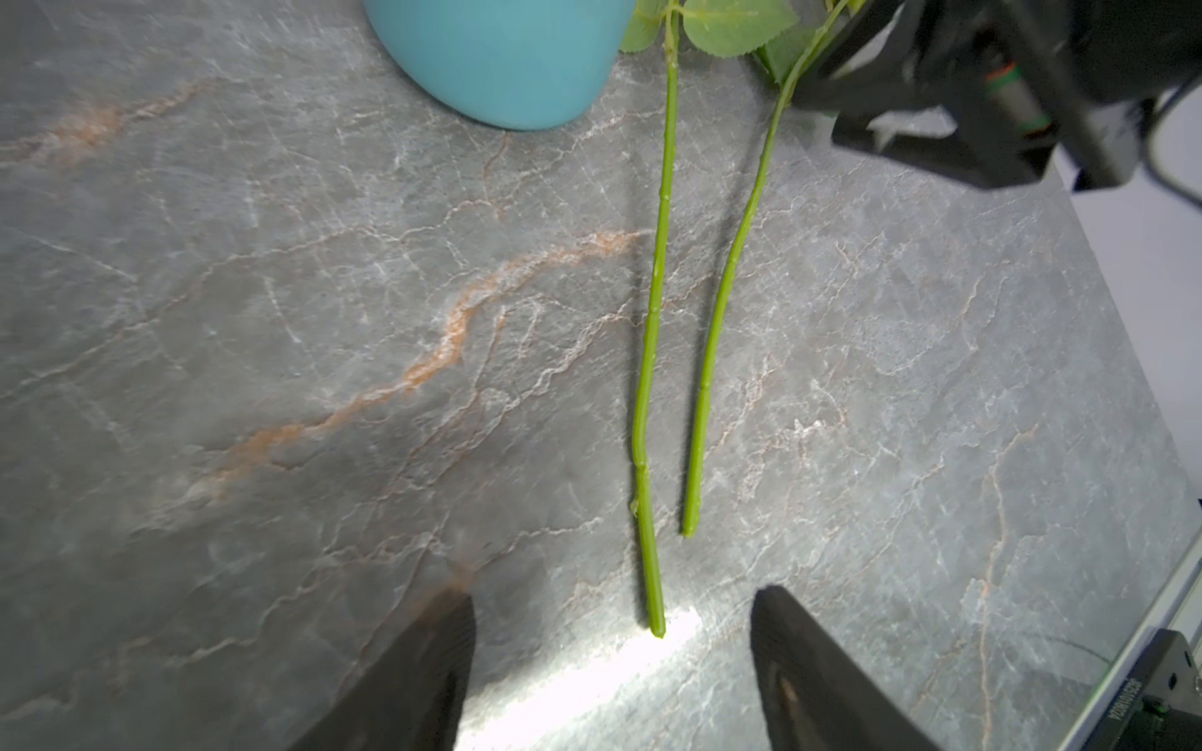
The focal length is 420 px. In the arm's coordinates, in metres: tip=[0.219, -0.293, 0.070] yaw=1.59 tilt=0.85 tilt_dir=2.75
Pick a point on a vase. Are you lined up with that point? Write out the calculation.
Vase: at (508, 57)
Spot straight below the gripper: (538, 573)
Error right in the image: about -0.029 m
Error up in the image: about 0.158 m
Image right, in the arm's axes = (cos(yaw), sin(yaw)) = (cos(1.59), sin(1.59)) = (-0.019, 1.000)
Image up, in the arm's axes = (-sin(yaw), cos(yaw)) = (-1.000, -0.019)
Move = error right * image right + error up * image up = -0.029 * (-0.019, 1.000) + 0.158 * (-1.000, -0.019) = (-0.157, -0.032) m
New position = tip + move = (0.219, -0.293) + (-0.157, -0.032) = (0.062, -0.325) m
Length of the move = sqrt((-0.157)^2 + (-0.032)^2) = 0.160 m
Lined up (within 0.02 m)? 0.160 >= 0.02, so no
